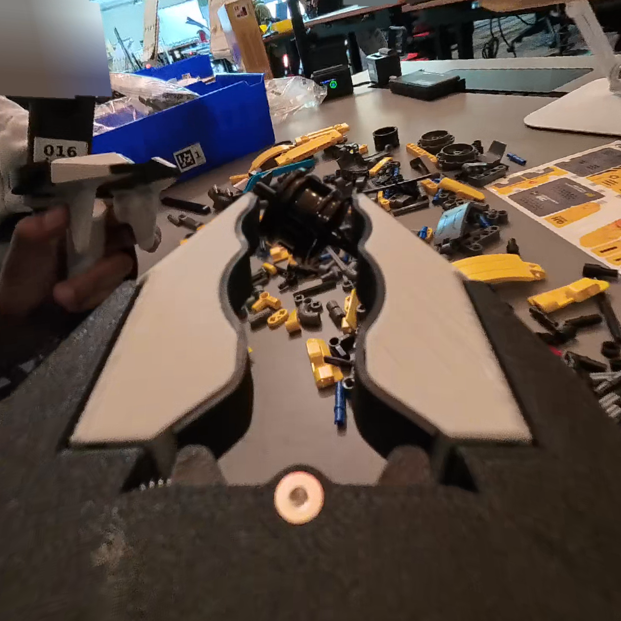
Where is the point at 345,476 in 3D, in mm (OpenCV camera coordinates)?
(15, 68, 192)

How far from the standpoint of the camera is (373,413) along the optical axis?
7.7cm

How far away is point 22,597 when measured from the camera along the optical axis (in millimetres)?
50

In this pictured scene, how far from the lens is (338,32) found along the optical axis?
2.738m

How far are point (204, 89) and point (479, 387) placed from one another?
2.559 feet

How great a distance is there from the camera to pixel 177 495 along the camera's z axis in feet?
0.188

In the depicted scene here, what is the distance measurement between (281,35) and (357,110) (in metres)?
3.791

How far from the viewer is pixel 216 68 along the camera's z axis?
2079 millimetres

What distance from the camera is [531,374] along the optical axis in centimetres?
7.6

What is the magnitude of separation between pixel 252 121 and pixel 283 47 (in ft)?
13.380

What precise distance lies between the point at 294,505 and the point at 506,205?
1.048ft

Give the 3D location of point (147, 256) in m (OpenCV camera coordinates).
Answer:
(-0.166, -0.058, 0.415)

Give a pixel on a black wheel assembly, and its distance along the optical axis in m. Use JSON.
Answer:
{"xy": [310, 205], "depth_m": 0.131}

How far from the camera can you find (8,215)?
93.9 cm

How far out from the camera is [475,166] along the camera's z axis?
0.351m
